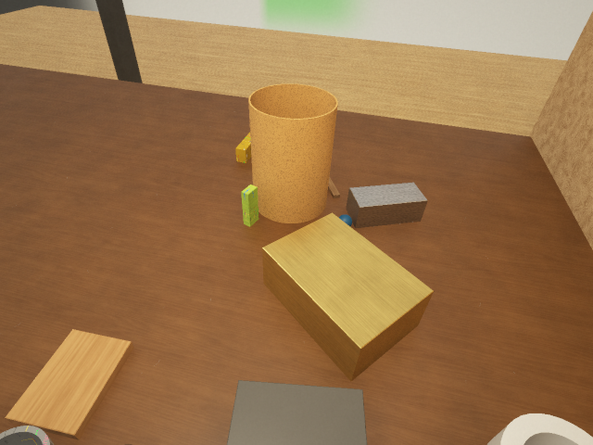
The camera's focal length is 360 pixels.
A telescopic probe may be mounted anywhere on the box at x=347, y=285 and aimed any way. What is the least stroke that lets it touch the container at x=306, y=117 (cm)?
7.2

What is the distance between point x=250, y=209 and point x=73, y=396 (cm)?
33.3

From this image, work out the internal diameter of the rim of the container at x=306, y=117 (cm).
13.1

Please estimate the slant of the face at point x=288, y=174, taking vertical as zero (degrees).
0

